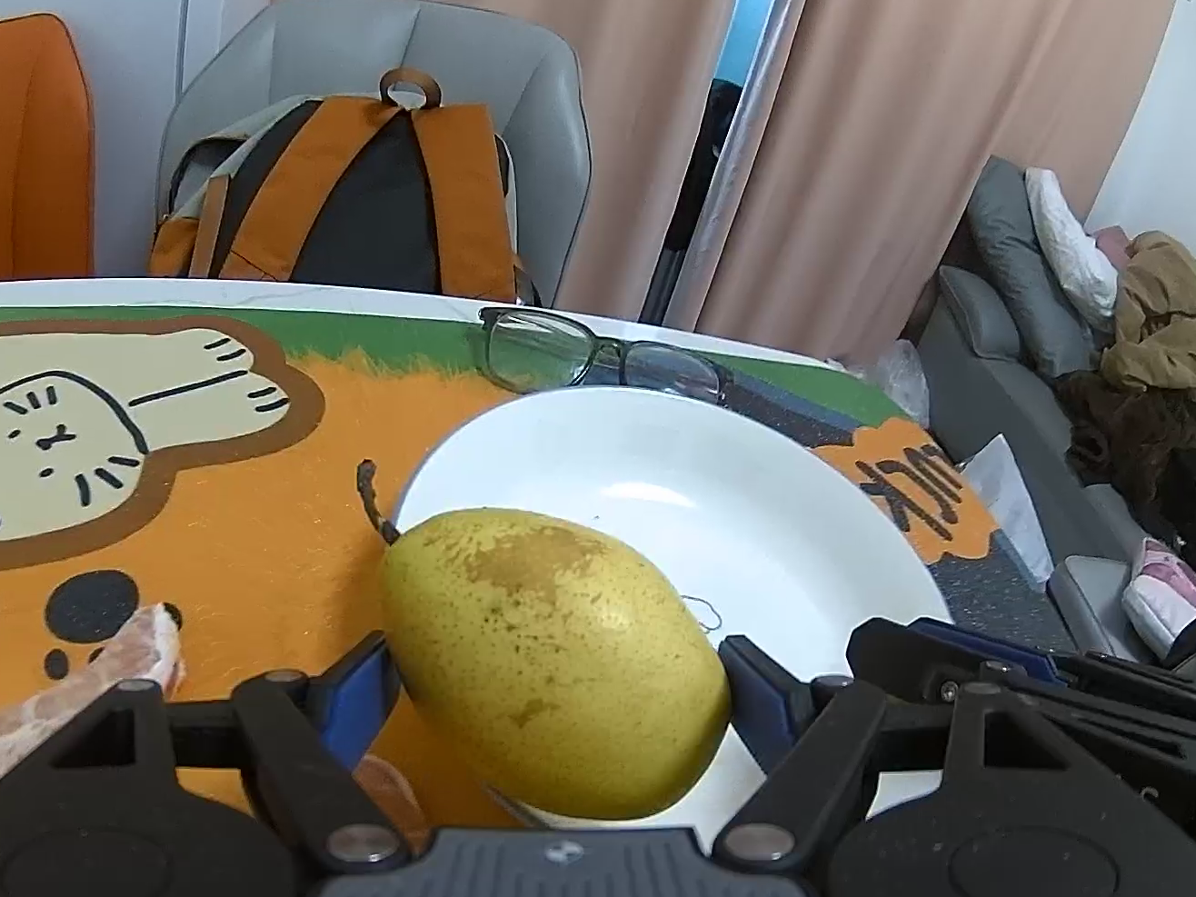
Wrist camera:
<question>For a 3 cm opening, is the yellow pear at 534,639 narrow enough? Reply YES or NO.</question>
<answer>NO</answer>
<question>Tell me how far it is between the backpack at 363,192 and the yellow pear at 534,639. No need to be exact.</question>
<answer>Somewhere around 55 cm.</answer>
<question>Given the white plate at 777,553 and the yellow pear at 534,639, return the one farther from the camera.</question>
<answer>The white plate is farther.</answer>
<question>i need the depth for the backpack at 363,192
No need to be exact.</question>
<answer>55 cm or so.</answer>
